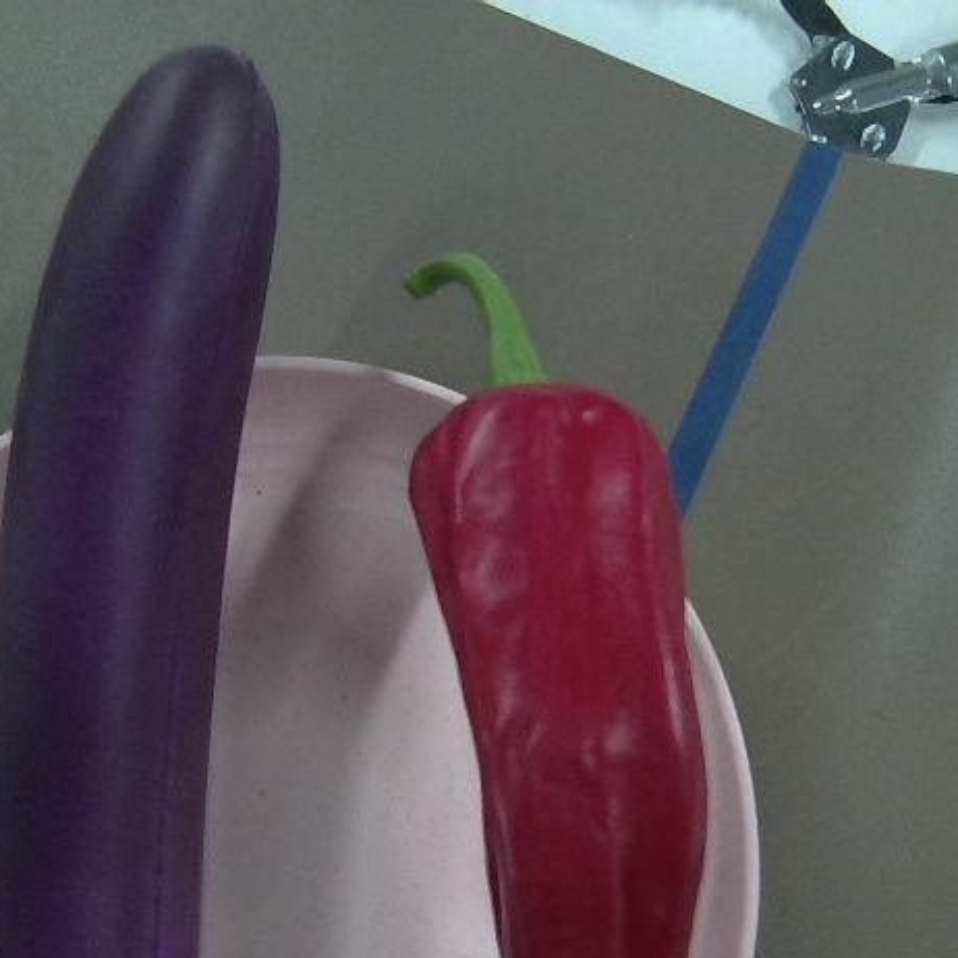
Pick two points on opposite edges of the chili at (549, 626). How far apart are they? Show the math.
True size ≈ 2.9 cm
Edge pixels: (451, 638), (682, 610)
Apparent size = √((682 − 451)² + (638 − 610)²) = 233 px
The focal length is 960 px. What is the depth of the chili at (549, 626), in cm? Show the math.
Depth = focal length × true size / apparent size = 960 × 2.9 / 233 = 11.9 cm
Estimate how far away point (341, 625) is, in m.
0.222
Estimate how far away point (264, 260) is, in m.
0.187
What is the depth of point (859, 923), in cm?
21.0
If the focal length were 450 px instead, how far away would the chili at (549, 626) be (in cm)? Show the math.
Depth = focal length × true size / apparent size = 450 × 2.9 / 233 = 5.6 cm
